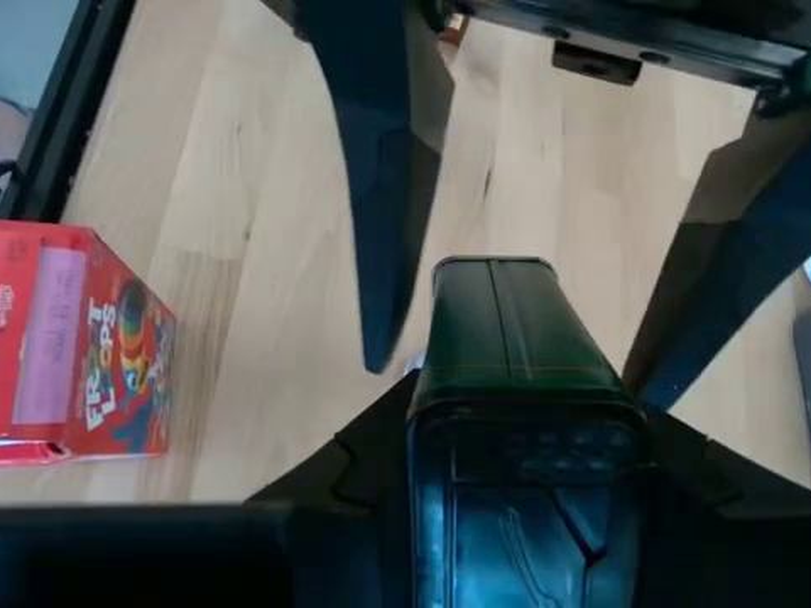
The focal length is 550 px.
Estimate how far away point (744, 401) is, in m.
0.364
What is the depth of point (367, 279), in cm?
11.3
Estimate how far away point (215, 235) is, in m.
0.310
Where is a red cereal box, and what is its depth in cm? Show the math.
Location: (43, 377)
Endpoints: (38, 463), (55, 225)
Span in the image = √((55 − 38)² + (463 − 225)²) = 239 px
True span ≈ 7.4 cm
Distance from the camera = focal length × true span / span in the image = 550 × 7.4 / 239 = 17.0 cm
